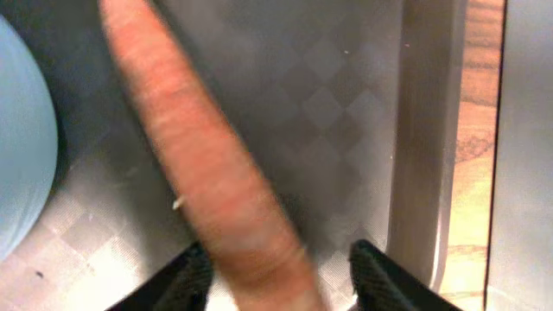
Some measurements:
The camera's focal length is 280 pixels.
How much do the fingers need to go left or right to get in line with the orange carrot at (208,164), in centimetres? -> left: 1.8 centimetres
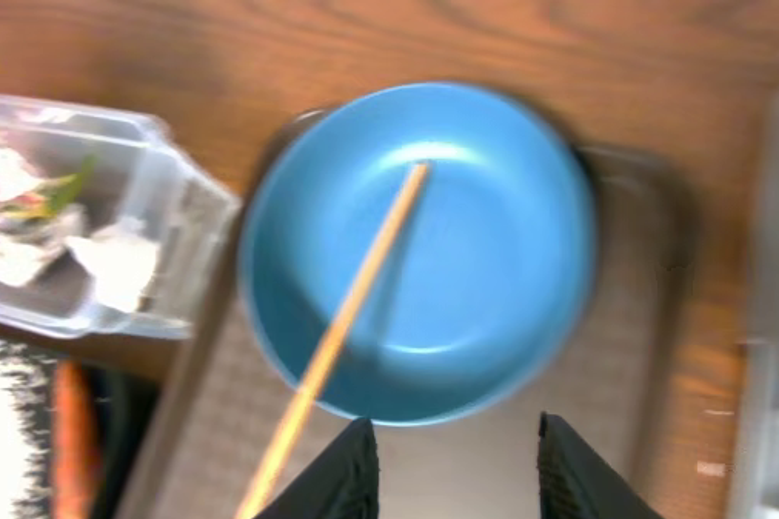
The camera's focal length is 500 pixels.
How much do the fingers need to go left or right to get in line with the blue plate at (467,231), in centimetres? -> right: 1.2 centimetres
